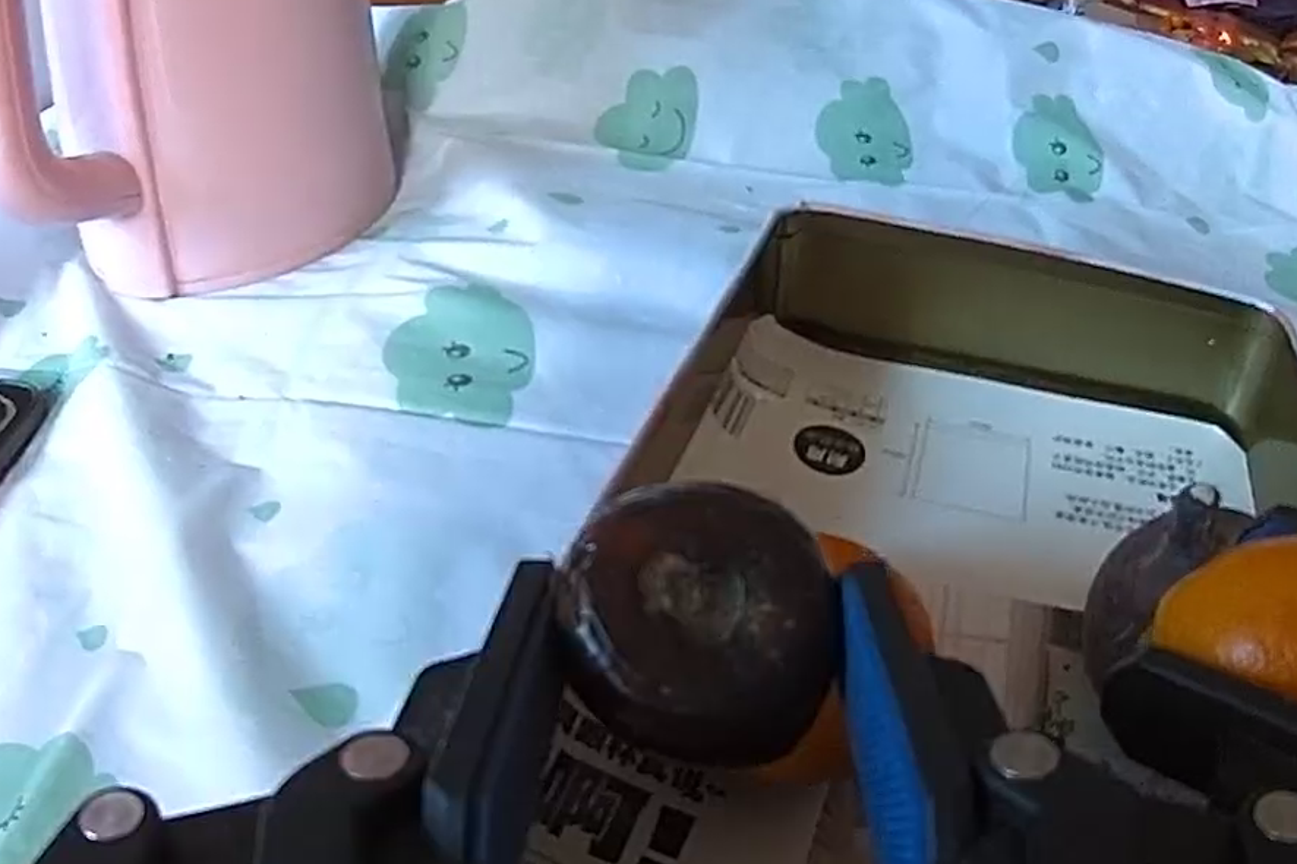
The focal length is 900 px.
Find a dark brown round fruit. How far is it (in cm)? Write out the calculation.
Position in the image: (696, 599)
Edges: (697, 483), (697, 762)
Apparent size = 762 - 483 = 279 px
True size ~ 3.6 cm
Depth = focal length * true size / apparent size = 900 * 3.6 / 279 = 11.6 cm
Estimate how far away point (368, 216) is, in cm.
32.6
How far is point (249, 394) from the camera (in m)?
0.234
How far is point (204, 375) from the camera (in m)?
0.244
